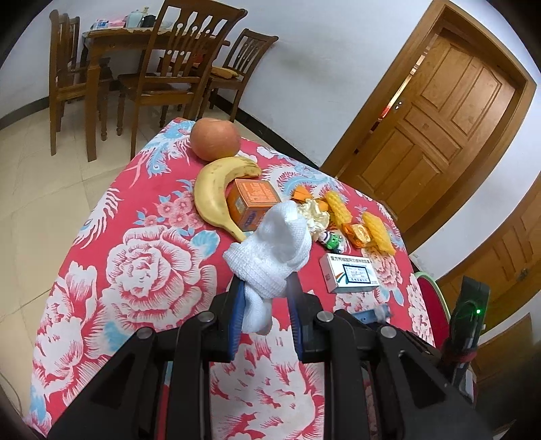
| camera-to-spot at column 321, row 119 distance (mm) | 1391 |
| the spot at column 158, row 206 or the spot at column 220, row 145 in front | spot at column 158, row 206 |
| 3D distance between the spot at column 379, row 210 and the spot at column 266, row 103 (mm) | 1526 |
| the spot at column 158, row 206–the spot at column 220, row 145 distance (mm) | 119 |
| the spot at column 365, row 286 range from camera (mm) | 250 |
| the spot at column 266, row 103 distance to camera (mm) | 1590 |
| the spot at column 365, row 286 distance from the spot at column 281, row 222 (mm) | 210 |
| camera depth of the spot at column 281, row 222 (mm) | 104 |
